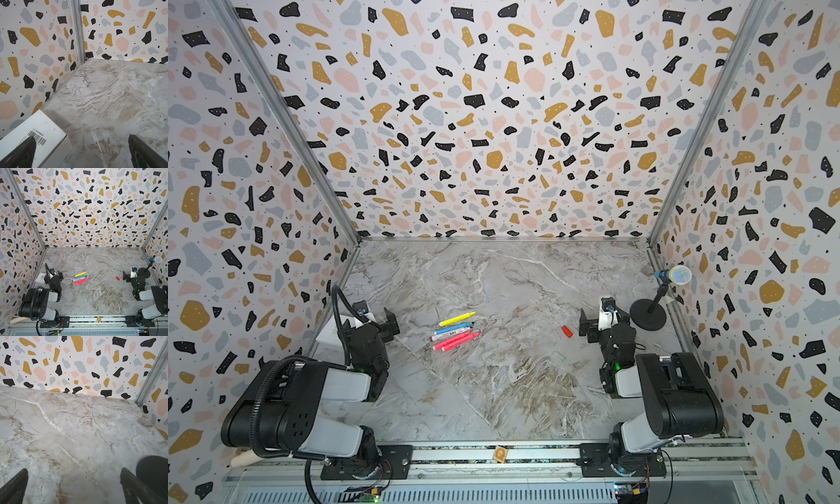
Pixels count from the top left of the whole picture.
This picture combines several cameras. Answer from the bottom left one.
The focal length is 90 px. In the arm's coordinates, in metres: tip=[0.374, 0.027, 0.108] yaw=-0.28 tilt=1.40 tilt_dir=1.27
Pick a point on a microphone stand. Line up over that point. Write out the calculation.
Microphone stand: pixel (160, 474)
Going straight down, the gripper lands at: (70, 503)
Gap right in the image: about 0.174 m
Gap up in the image: about 0.044 m
Image right, in the arm's axes = (cos(yaw), sin(yaw)) = (cos(-0.28), sin(-0.28)) = (0.961, -0.276)
Image up, in the arm's axes = (-sin(yaw), cos(yaw)) = (0.276, 0.961)
Move = gap right * image right + gap up * image up = 0.174 * (0.961, -0.276) + 0.044 * (0.276, 0.961) = (0.179, -0.006) m
New position = tip + move = (0.374, 0.027) + (0.179, -0.006) = (0.553, 0.021) m
Length of the move = sqrt(0.179^2 + (-0.006)^2) = 0.179 m
Already lined up (within 0.02 m)? 0.179 >= 0.02, so no
